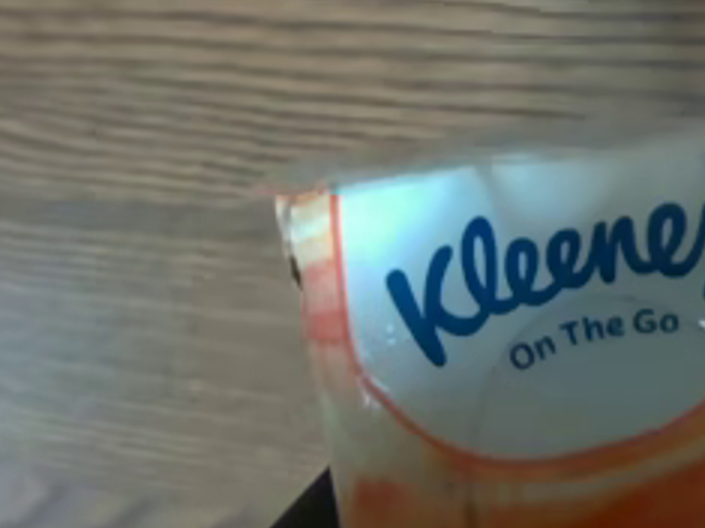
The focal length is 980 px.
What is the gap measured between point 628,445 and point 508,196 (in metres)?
0.021

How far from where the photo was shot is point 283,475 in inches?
10.73

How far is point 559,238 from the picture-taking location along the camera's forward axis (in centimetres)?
7.2

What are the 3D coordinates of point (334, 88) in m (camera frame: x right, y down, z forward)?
(-0.003, -0.038, 0.214)

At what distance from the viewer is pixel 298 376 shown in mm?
255

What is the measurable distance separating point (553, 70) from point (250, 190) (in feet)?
0.269

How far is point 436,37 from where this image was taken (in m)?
0.197

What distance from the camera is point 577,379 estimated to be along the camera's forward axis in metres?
0.072

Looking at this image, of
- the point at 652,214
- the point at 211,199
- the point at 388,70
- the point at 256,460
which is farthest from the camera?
the point at 256,460

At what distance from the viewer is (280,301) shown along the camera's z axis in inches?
9.74

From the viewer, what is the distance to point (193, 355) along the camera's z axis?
0.269 m

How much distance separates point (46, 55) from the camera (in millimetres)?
250

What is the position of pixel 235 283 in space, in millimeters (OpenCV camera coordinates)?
(-27, 4, 252)

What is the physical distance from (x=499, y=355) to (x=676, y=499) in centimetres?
1.7

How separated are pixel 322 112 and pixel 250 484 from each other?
0.112 metres

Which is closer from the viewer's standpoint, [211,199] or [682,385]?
[682,385]

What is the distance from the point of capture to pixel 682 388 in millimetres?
71

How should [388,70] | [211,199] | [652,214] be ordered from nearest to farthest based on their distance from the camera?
[652,214], [388,70], [211,199]

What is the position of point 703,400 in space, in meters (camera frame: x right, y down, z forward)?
(0.026, 0.011, 0.071)

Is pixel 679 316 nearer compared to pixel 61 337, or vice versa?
pixel 679 316

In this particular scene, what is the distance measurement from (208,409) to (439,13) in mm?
130
